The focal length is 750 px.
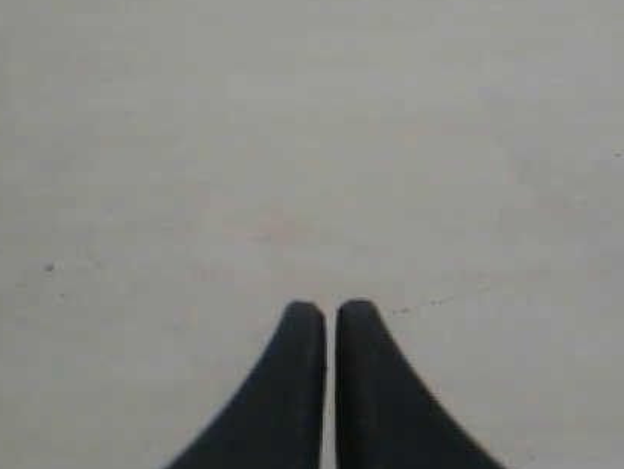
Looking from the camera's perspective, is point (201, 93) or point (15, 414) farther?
point (201, 93)

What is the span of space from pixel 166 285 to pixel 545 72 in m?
0.30

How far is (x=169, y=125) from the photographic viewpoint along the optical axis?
0.47 metres

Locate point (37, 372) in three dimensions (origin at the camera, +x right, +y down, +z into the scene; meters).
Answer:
(-0.114, 0.056, 0.327)

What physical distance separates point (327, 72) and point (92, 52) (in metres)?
0.18

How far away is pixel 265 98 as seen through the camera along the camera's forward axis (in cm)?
49.1

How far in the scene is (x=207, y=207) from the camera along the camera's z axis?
405mm

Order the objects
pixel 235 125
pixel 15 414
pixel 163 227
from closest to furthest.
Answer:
1. pixel 15 414
2. pixel 163 227
3. pixel 235 125

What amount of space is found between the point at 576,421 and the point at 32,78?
41.4cm

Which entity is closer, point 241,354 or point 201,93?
point 241,354

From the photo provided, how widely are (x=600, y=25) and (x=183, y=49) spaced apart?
1.034ft

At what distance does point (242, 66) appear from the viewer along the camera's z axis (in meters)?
0.53

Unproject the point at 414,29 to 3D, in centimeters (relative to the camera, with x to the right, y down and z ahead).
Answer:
(7.8, -15.6, 55.8)

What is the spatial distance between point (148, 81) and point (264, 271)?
0.21 m

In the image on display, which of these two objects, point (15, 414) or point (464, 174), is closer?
point (15, 414)

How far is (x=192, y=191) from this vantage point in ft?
1.37

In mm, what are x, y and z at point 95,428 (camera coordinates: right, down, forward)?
(-83, 74, 304)

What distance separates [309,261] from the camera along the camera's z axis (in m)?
0.37

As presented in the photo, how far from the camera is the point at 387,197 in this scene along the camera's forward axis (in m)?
0.40

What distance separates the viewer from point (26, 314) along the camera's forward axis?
1.157 feet

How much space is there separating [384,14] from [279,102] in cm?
15.3

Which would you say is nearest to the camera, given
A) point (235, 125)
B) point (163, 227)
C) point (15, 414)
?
point (15, 414)

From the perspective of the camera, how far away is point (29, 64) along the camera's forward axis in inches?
21.21
